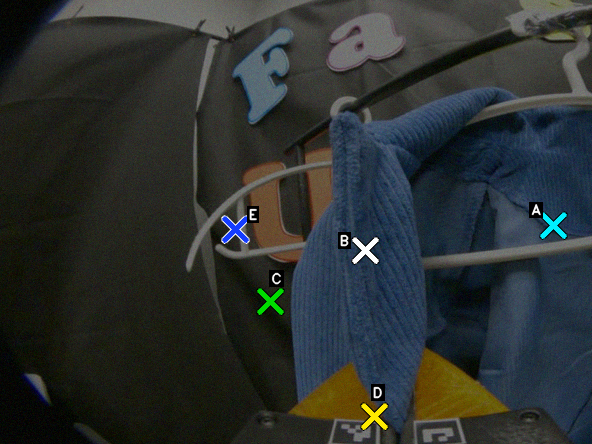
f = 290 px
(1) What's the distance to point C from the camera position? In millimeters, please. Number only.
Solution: 753
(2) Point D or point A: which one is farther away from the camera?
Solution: point A
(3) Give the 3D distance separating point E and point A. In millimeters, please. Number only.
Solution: 769
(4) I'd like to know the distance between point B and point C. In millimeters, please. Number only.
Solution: 699
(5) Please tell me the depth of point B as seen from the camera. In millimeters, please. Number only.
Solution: 101
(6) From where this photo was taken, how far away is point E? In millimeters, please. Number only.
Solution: 806
